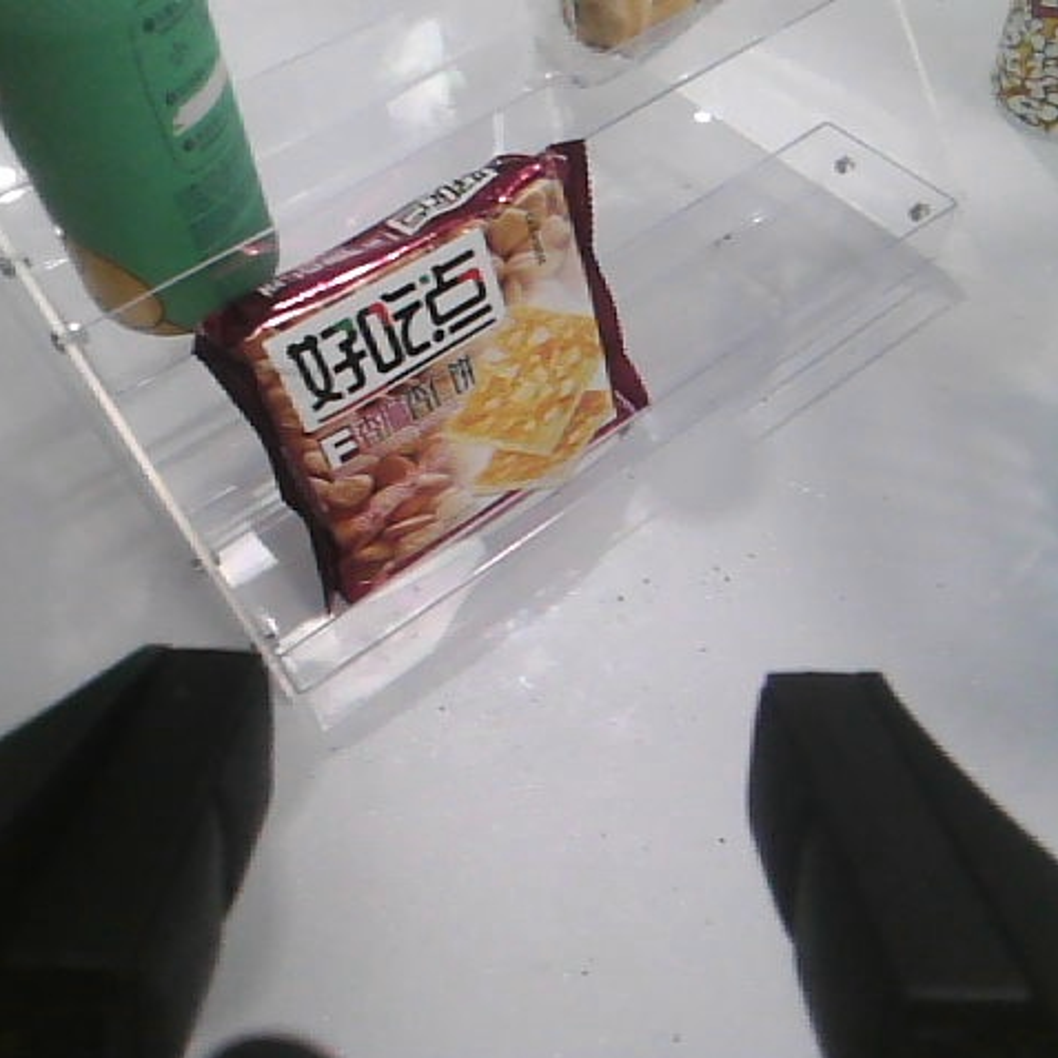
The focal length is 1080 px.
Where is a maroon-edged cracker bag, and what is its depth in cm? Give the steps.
Position in the image: (429, 367)
Edges: (273, 465), (603, 279)
Apparent size = sqrt((603 - 273)**2 + (465 - 279)**2) = 379 px
Real size ~ 13.9 cm
Distance from the camera = focal length * real size / apparent size = 1080 * 13.9 / 379 = 39.6 cm
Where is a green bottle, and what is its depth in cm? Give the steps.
Position in the image: (118, 147)
Edges: (31, 183), (232, 83)
Apparent size = sqrt((232 - 31)**2 + (183 - 83)**2) = 225 px
Real size ~ 6.6 cm
Distance from the camera = focal length * real size / apparent size = 1080 * 6.6 / 225 = 31.7 cm
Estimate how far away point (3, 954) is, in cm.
7.4
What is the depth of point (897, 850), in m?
0.084
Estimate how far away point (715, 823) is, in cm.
36.1
